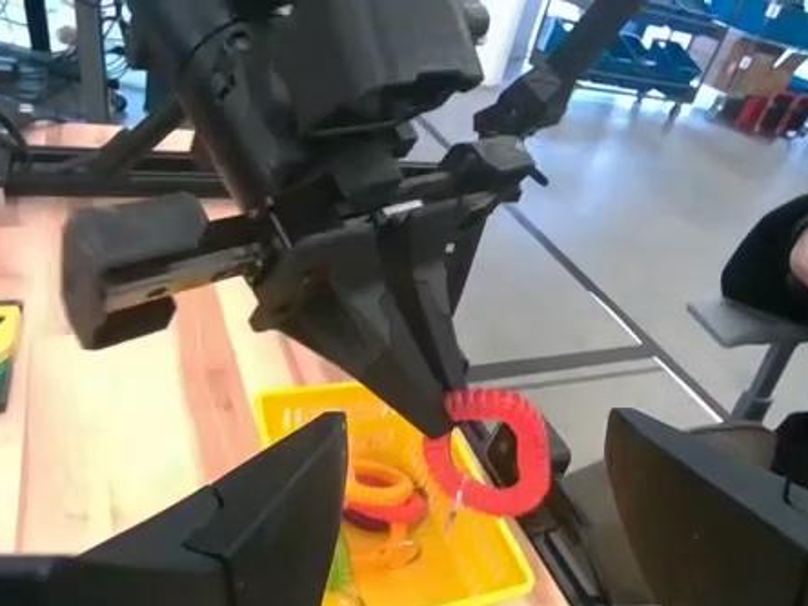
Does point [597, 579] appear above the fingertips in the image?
No.
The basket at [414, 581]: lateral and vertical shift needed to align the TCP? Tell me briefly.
Approximately 2.1 cm to the left and 18.6 cm down.
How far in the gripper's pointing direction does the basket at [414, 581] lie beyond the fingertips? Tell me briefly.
Close to 16.4 cm.
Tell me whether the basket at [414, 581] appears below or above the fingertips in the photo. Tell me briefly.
In the photo, the basket at [414, 581] is below the fingertips.
